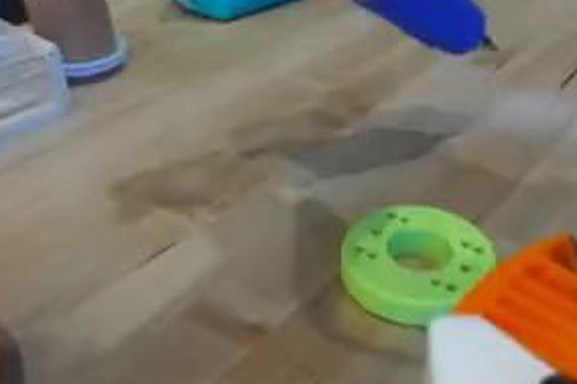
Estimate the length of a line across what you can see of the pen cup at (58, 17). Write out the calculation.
Physical span: about 5.5 cm
Edge pixels: (30, 24), (105, 6)
Span in the image = sqrt((105 - 30)^2 + (24 - 6)^2) = 77 px
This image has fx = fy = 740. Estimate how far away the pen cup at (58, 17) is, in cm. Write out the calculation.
Depth = focal length * physical span / span in the image = 740 * 5.5 / 77 = 52.9 cm
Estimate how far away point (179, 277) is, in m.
0.41
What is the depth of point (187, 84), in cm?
58.8
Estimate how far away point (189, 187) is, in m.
0.48
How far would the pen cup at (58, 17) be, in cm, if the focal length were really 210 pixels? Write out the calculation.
Depth = focal length * physical span / span in the image = 210 * 5.5 / 77 = 15.0 cm
